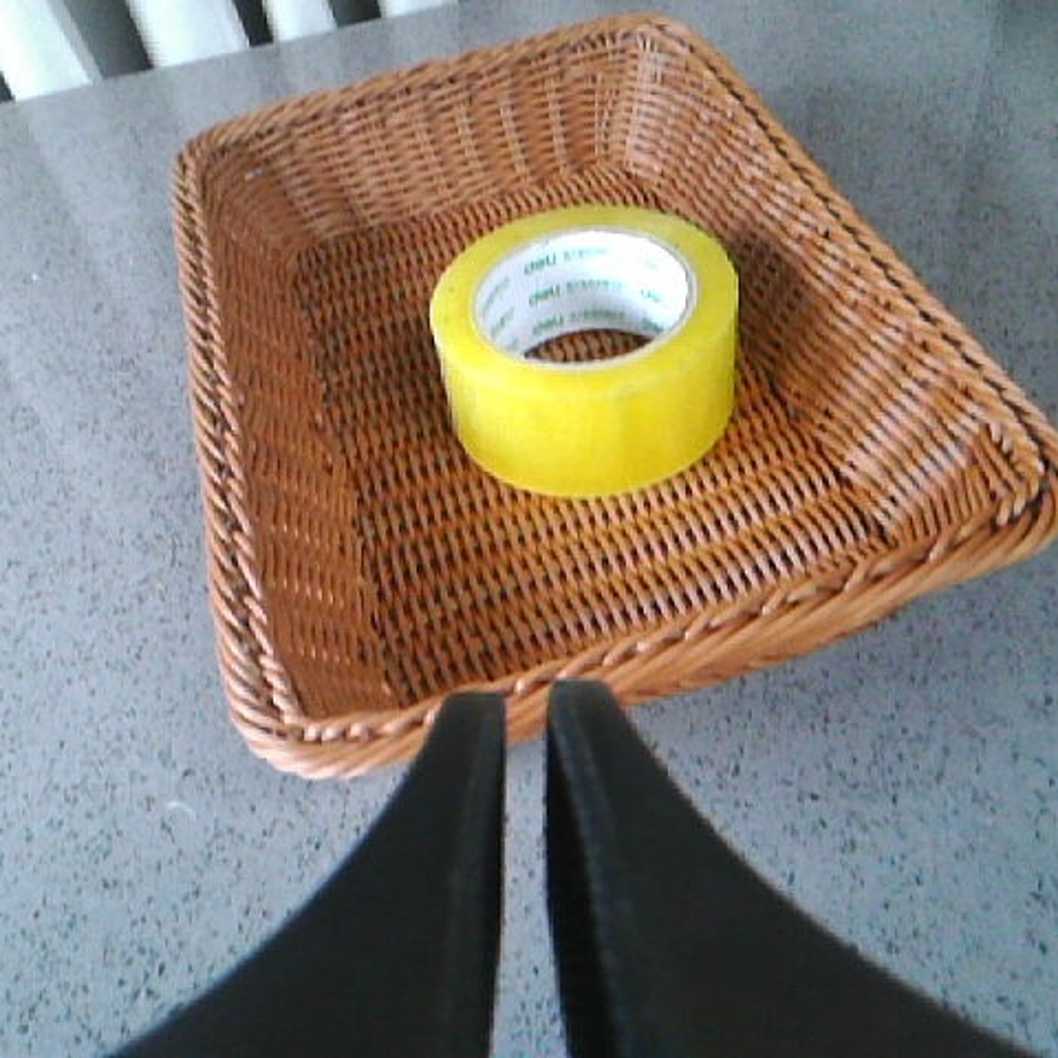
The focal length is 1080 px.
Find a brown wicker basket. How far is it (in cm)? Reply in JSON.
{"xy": [884, 472], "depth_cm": 35.6}
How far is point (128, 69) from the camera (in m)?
0.68
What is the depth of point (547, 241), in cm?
40.7
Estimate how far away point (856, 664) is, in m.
0.34
